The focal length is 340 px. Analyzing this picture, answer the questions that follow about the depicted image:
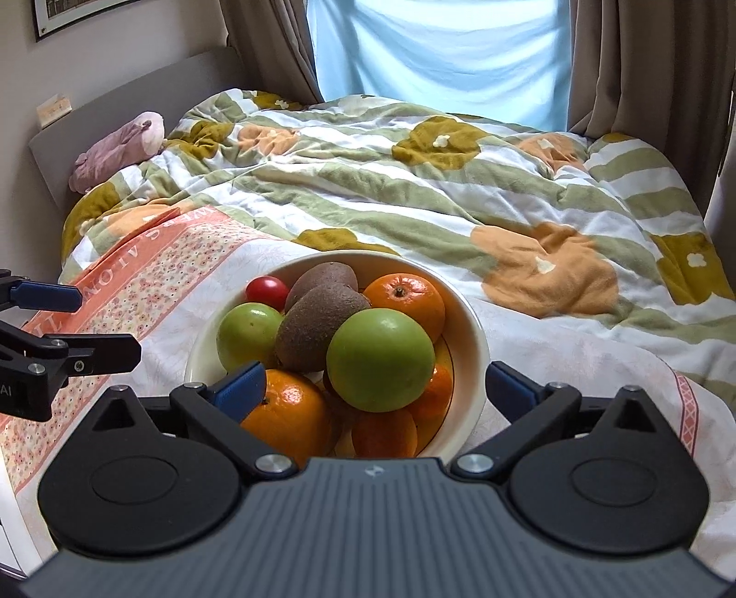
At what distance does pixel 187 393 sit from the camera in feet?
0.266

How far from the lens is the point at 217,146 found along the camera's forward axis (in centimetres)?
101.2

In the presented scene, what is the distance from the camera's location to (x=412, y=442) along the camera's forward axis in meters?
0.168

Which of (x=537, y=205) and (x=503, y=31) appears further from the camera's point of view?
(x=503, y=31)

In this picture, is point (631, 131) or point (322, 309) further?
point (631, 131)

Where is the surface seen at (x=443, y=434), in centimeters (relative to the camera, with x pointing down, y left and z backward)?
(8.6, -4.0, -17.8)

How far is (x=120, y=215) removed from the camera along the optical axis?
772 mm

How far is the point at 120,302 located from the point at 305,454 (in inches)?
12.19

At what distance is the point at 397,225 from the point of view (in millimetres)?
649

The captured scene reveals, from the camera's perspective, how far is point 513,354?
9.24 inches

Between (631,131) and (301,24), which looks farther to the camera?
(301,24)

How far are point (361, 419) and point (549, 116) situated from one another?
54.22 inches

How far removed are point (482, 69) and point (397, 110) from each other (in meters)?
0.481

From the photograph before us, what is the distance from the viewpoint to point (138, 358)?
5.40 inches

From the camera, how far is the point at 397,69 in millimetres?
1292

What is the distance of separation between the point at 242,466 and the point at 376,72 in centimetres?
162.2

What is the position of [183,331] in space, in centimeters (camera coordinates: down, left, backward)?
(4.5, 17.5, -28.2)

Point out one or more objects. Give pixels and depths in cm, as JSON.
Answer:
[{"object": "cream bowl", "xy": [474, 341], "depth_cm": 21.0}, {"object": "plush toy", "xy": [120, 150], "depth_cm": 87.6}]
